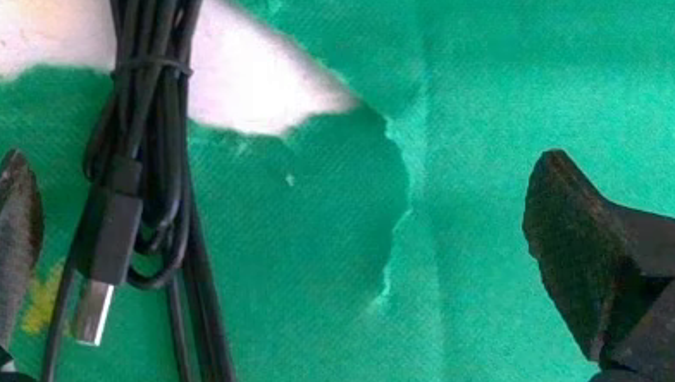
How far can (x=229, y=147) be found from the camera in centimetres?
27.3

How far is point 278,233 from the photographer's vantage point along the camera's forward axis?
281 millimetres

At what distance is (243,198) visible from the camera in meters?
0.275

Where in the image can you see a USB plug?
[90,307]

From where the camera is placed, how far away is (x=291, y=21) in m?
0.277

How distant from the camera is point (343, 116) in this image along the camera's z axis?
288 millimetres

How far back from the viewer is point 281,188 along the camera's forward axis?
0.281 meters

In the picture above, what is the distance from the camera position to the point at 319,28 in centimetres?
28.0

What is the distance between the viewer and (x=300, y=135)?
28.3cm
